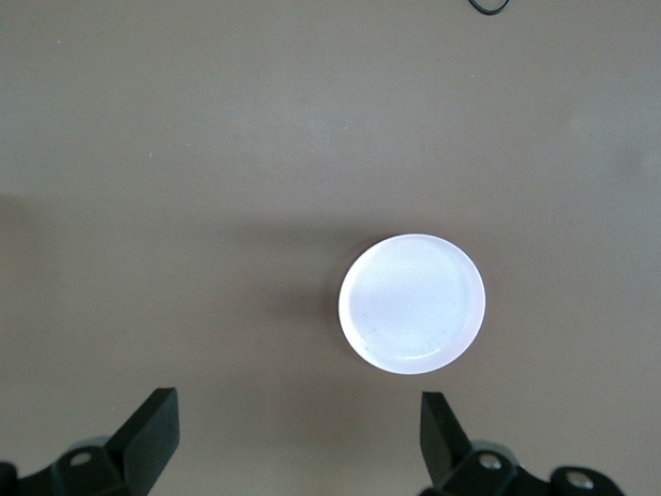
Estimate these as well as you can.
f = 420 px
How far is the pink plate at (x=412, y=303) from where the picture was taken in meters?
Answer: 0.537
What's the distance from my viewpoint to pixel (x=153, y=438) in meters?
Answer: 0.128
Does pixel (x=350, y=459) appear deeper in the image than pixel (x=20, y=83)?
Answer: Yep.
